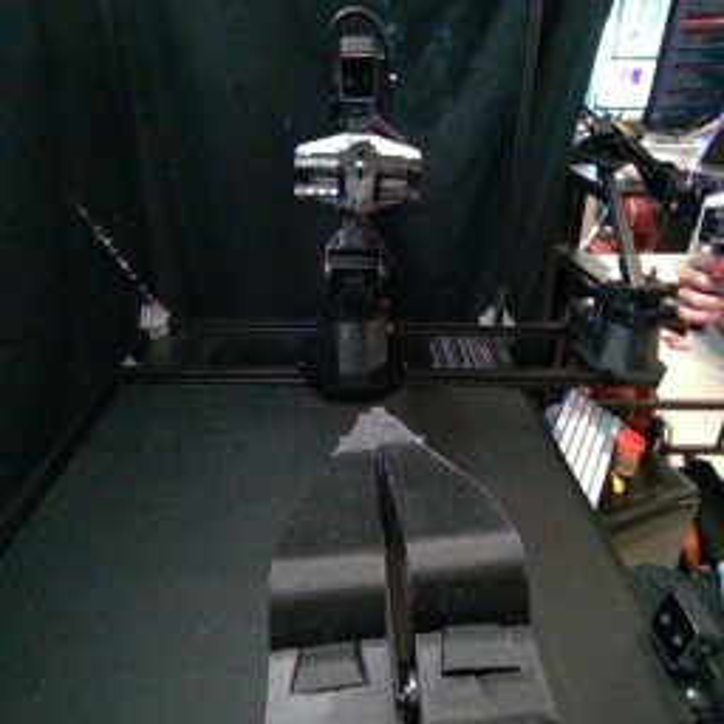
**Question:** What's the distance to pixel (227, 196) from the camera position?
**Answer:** ~1.110 metres

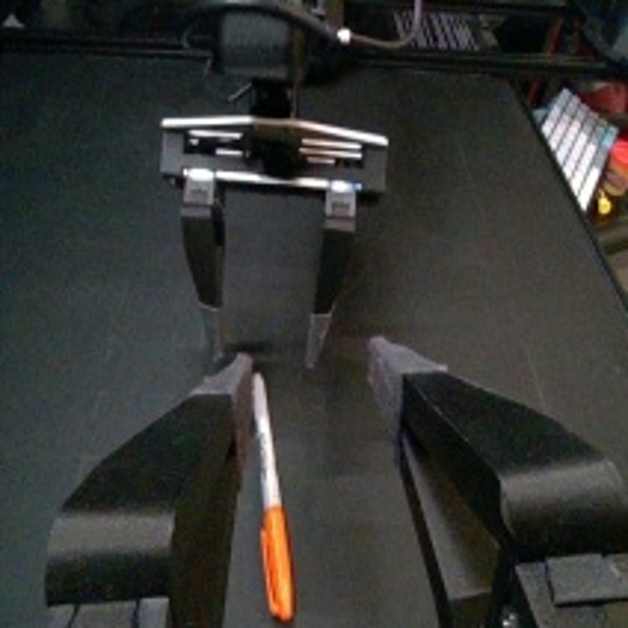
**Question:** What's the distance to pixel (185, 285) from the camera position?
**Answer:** ~0.440 metres

